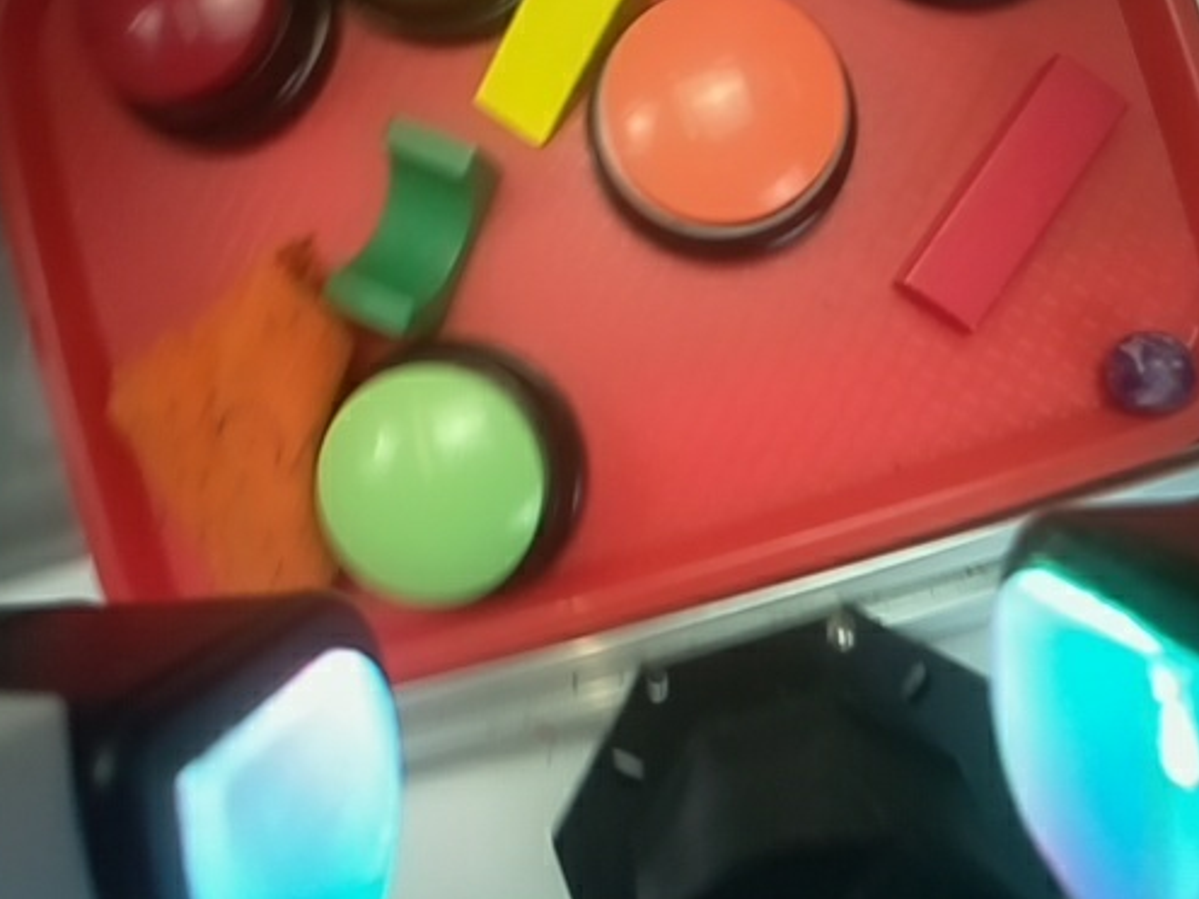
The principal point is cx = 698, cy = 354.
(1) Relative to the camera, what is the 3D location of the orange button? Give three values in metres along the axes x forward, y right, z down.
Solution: (0.233, 0.007, -0.076)
